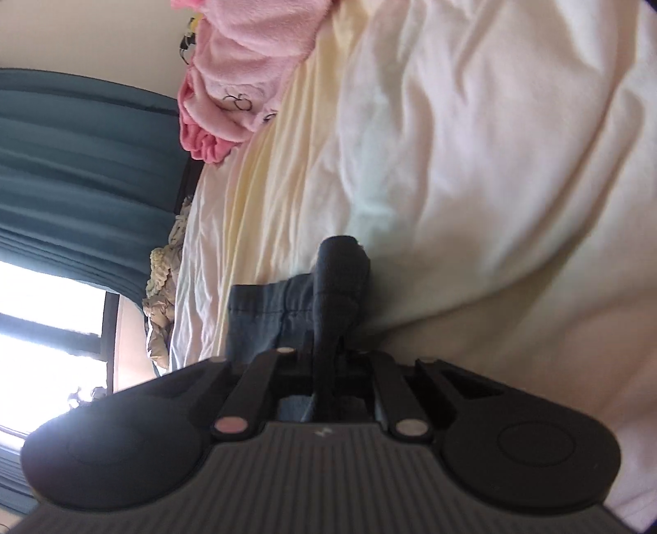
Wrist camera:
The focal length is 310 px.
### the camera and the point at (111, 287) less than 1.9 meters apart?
yes

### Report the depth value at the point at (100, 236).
That's 132.7 centimeters.

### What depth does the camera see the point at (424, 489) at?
I'd estimate 3.9 centimeters.

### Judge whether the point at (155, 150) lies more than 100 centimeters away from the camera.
yes

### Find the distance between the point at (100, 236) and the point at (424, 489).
roughly 176.8 centimeters

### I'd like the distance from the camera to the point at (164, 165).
Depth: 153.7 centimeters.

